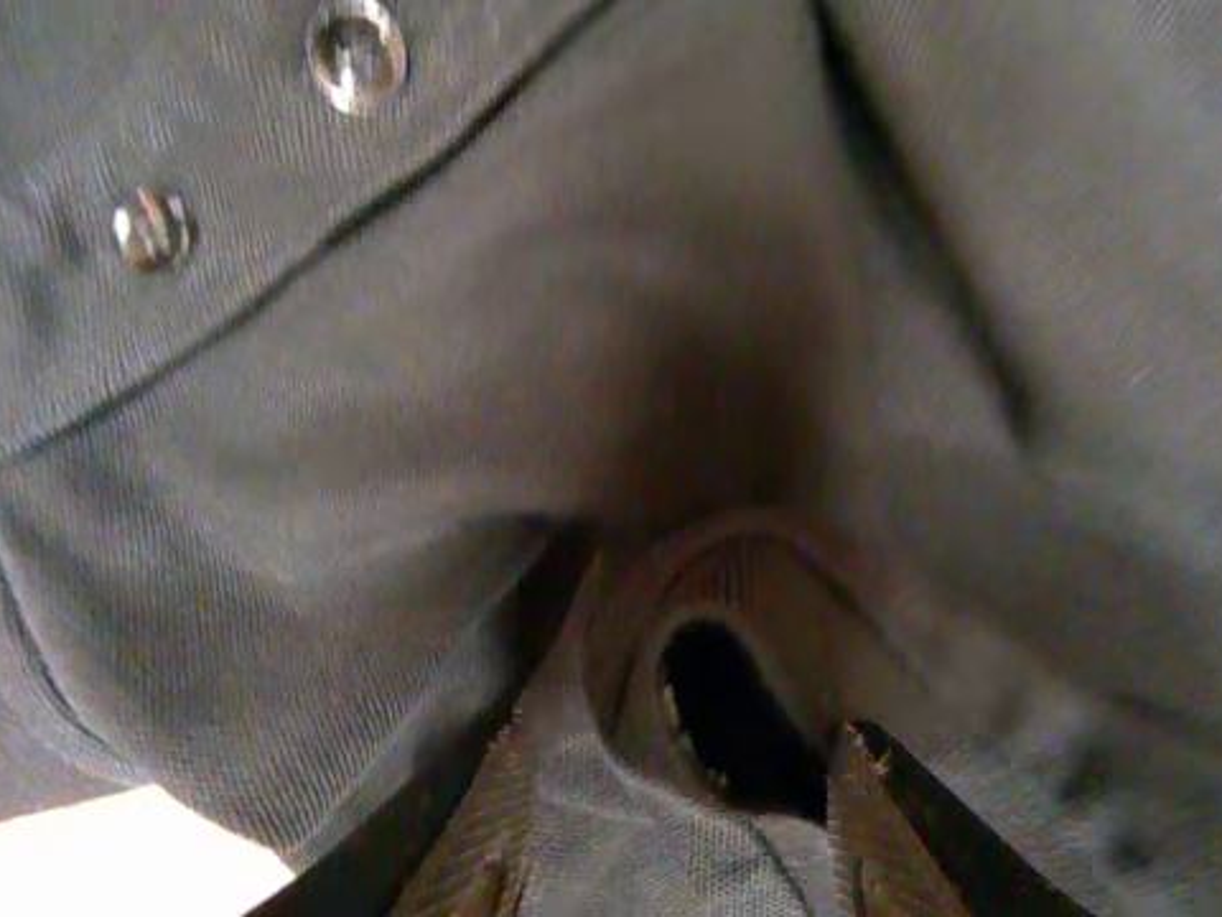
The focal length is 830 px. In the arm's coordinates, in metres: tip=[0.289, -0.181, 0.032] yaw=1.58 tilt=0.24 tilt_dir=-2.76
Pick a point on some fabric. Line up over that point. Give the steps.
Fabric: pixel (986, 278)
Where the gripper would land: (692, 692)
Error right in the picture ≈ 0.035 m
Error up in the picture ≈ 0.053 m
Picture right, in the arm's axes = (cos(yaw), sin(yaw)) = (cos(1.58), sin(1.58)) = (-0.009, 1.000)
Picture up, in the arm's axes = (-sin(yaw), cos(yaw)) = (-1.000, -0.009)
Move = error right × picture right + error up × picture up = 0.035 × (-0.009, 1.000) + 0.053 × (-1.000, -0.009) = (-0.053, 0.035) m
Goal = tip + move = (0.289, -0.181) + (-0.053, 0.035) = (0.236, -0.146) m
Distance to move = √((-0.053)² + 0.035²) = 0.064 m
Lined up before the move (within 0.02 m)? 0.064 ≥ 0.02, so no
